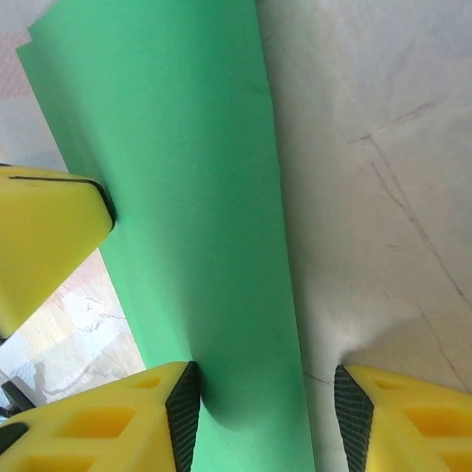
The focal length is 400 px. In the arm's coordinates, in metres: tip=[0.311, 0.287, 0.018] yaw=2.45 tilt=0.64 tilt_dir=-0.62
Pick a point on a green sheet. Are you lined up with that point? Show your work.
Green sheet: at (146, 78)
Where the gripper would land, going straight down: (276, 374)
Gap right in the image ≈ -0.032 m
Gap up in the image ≈ 0.065 m
Image right, in the arm's axes = (cos(yaw), sin(yaw)) = (cos(2.45), sin(2.45)) = (-0.770, 0.638)
Image up, in the arm's axes = (-sin(yaw), cos(yaw)) = (-0.638, -0.770)
Move = gap right × image right + gap up × image up = -0.032 × (-0.770, 0.638) + 0.065 × (-0.638, -0.770) = (-0.017, -0.070) m
Goal = tip + move = (0.311, 0.287) + (-0.017, -0.070) = (0.294, 0.217) m
Length of the move = √((-0.017)² + (-0.070)²) = 0.072 m
Lined up (within 0.02 m)? 0.072 ≥ 0.02, so no
